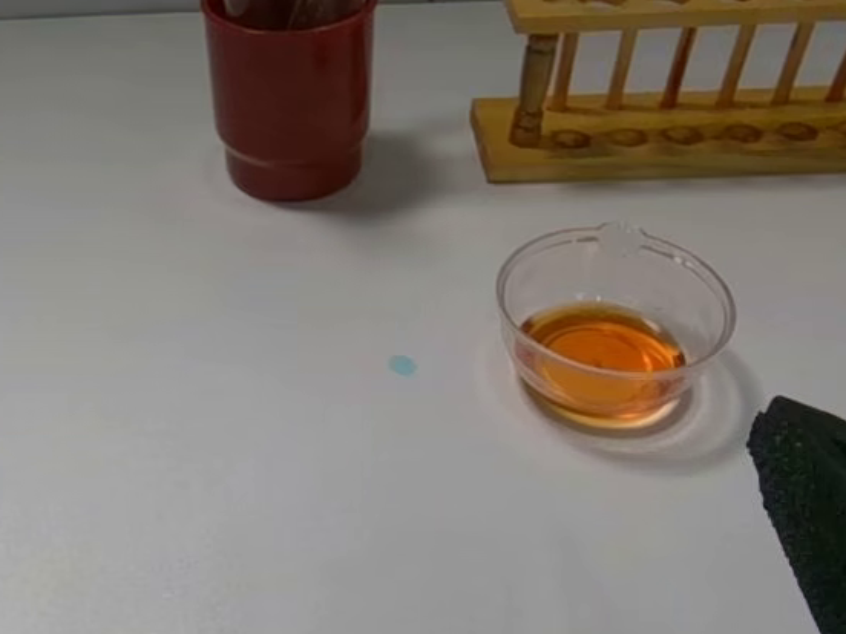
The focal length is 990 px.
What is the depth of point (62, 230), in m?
0.48
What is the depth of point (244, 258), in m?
0.46
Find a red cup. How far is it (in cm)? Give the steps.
Position in the image: (287, 72)
Edge pixels: (212, 90), (369, 91)
Size in pixels = √((369 − 212)² + (91 − 90)²) = 157 px
Actual size ≈ 7.3 cm
Depth = focal length × actual size ÷ size in pixels = 990 × 7.3 ÷ 157 = 46.0 cm
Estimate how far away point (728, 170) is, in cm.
49.8
